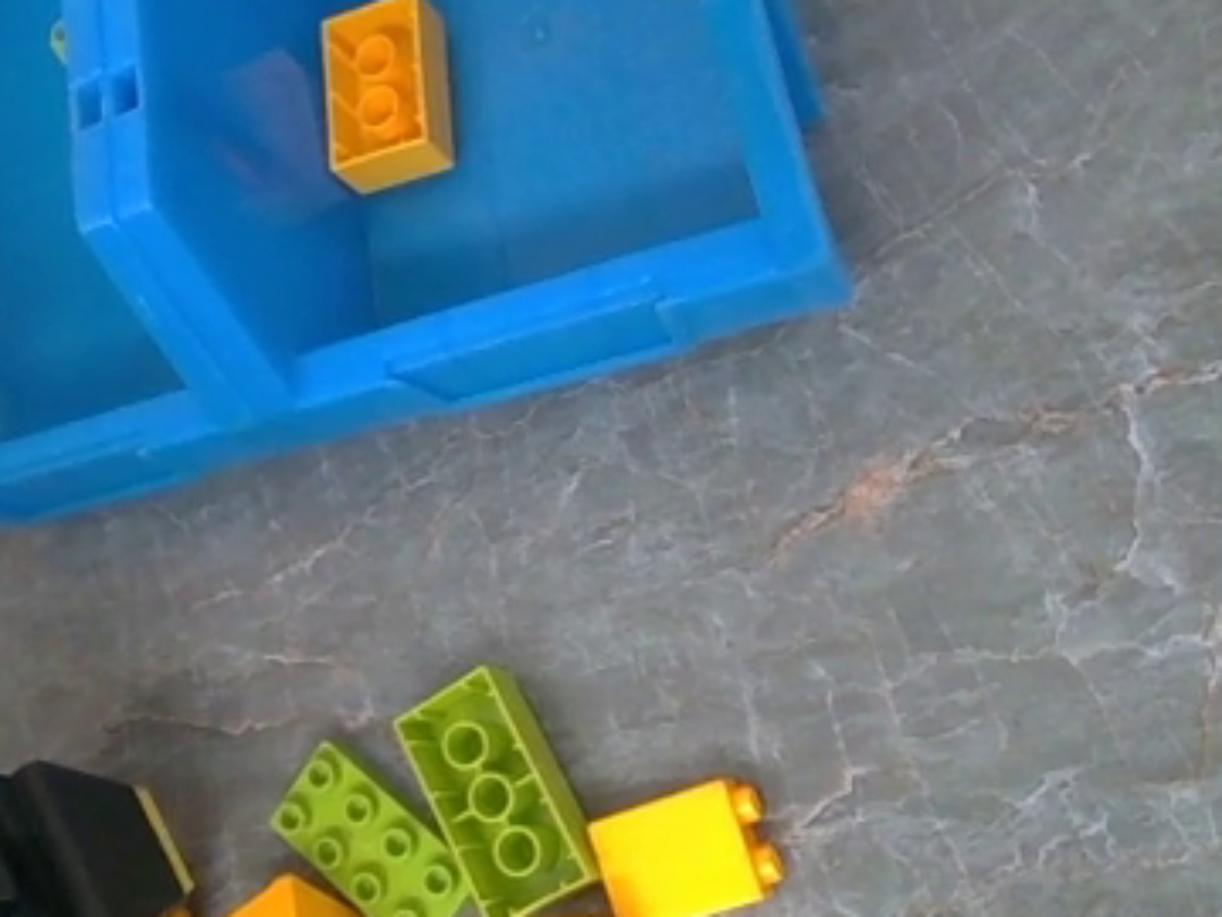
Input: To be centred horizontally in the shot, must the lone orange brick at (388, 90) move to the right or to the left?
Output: Right
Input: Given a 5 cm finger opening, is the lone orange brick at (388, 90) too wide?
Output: Nope
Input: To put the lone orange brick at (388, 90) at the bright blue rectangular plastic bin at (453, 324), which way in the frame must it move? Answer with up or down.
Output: Down
